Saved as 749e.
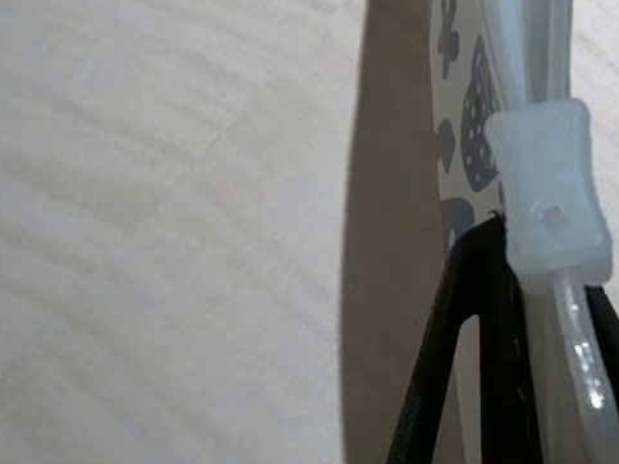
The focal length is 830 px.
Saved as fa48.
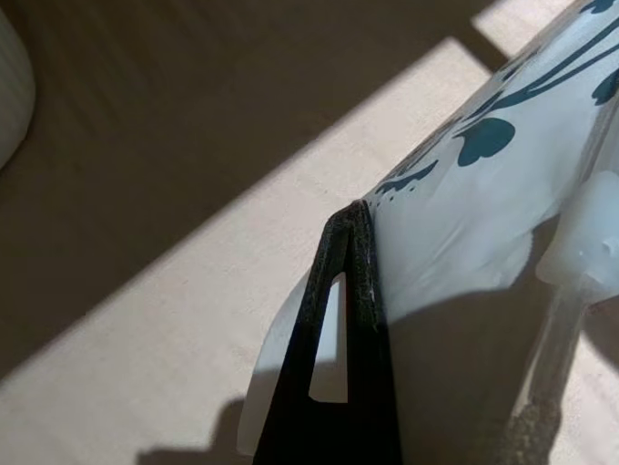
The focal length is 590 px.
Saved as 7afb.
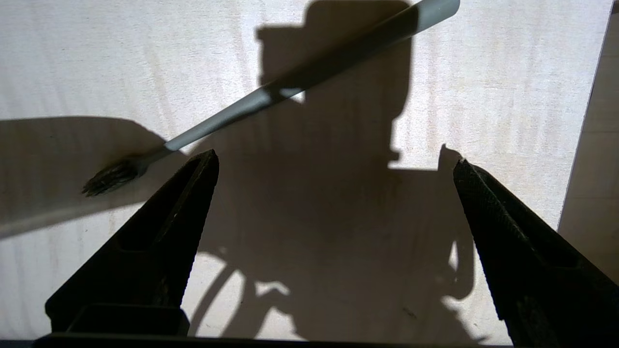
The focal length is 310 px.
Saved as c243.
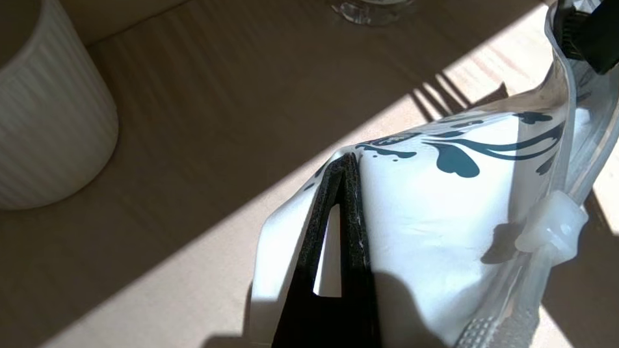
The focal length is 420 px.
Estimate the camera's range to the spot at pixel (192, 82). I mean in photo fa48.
0.223 m
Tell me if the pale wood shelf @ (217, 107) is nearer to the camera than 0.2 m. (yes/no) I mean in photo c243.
no
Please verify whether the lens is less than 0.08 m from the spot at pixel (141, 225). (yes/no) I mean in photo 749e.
no
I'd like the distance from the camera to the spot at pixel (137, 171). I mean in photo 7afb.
0.144 m
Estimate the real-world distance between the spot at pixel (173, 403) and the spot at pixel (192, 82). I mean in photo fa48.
0.116 m
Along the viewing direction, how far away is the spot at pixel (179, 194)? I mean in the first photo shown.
0.200 m
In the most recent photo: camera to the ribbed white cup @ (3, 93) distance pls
0.157 m
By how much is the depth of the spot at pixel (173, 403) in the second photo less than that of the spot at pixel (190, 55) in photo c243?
0.097 m
